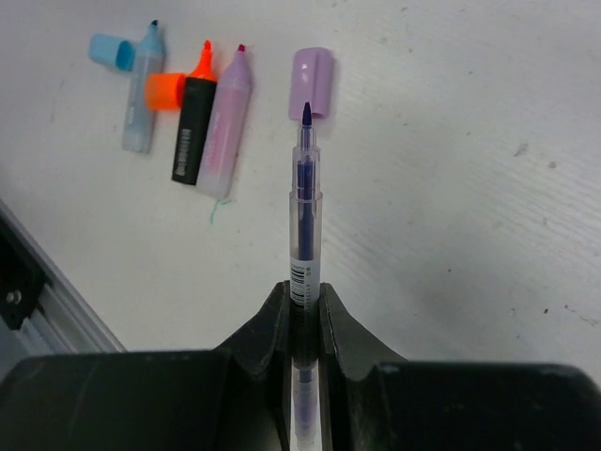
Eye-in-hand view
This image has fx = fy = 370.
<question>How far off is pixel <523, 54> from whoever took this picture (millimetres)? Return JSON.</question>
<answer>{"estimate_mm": 177}</answer>
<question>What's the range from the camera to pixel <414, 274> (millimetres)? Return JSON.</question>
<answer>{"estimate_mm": 199}</answer>
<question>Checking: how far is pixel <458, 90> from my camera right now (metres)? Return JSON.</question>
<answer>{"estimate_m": 0.190}</answer>
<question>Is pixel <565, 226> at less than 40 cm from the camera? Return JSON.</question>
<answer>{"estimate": true}</answer>
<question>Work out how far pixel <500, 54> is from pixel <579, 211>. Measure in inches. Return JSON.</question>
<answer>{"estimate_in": 3.4}</answer>
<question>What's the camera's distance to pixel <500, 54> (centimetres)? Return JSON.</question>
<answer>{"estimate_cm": 18.1}</answer>
